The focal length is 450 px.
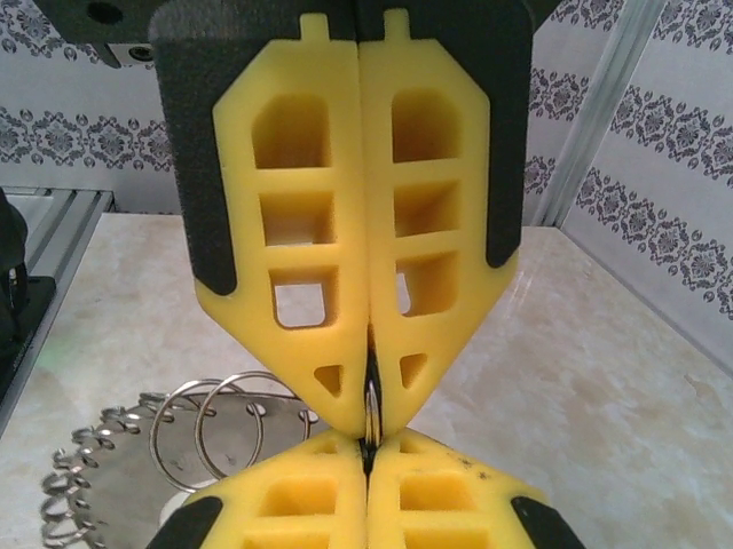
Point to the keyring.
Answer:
(198, 439)

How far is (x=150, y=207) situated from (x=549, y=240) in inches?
24.39

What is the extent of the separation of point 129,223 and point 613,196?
71.6 centimetres

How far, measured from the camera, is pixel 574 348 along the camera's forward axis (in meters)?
0.51

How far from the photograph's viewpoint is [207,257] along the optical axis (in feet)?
0.21

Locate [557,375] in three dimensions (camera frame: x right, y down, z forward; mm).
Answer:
(197, 100, 464)

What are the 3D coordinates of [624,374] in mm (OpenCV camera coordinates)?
(280, 103, 485)

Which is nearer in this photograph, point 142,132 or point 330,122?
point 330,122

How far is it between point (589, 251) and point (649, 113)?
225 mm

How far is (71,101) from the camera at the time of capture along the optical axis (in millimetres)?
549

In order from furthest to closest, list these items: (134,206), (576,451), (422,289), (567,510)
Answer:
(134,206)
(576,451)
(567,510)
(422,289)

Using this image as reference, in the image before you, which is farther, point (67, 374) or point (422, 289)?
point (67, 374)

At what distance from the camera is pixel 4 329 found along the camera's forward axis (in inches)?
13.62

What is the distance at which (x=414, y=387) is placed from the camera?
75 millimetres

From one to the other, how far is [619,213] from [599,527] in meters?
0.53

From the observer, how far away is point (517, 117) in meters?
0.07

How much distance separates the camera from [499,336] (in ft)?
1.65

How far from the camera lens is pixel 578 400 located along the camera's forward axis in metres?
0.44
